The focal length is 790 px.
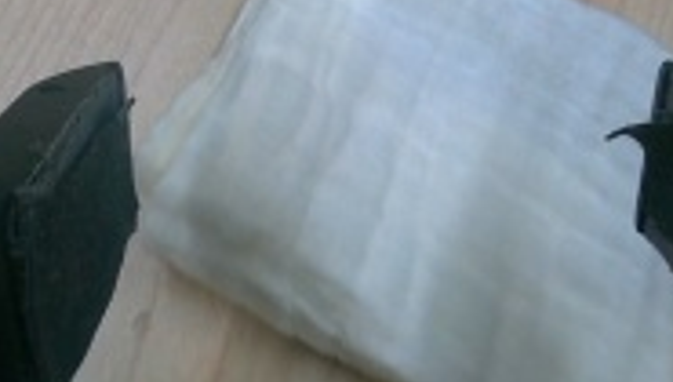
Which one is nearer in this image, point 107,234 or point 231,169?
point 107,234

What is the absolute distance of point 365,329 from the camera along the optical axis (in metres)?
0.136

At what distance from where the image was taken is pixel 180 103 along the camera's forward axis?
14.9cm

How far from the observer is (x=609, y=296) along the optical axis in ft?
0.456

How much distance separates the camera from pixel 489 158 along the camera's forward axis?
14.7 centimetres

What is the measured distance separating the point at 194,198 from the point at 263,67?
0.029 metres

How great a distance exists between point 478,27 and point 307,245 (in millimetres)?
57

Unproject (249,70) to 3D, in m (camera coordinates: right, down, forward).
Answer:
(-0.017, -0.023, 0.152)

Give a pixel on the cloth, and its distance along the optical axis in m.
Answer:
(380,56), 0.154 m

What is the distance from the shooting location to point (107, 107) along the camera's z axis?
0.089m

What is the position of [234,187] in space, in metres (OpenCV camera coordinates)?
(-0.018, -0.001, 0.143)

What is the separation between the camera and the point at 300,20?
15.6 centimetres

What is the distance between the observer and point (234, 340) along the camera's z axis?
134 millimetres

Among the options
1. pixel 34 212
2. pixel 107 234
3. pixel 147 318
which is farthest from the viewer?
pixel 147 318

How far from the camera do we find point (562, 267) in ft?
0.461

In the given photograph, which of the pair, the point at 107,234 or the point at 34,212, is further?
the point at 107,234

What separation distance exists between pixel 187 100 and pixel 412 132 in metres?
0.043
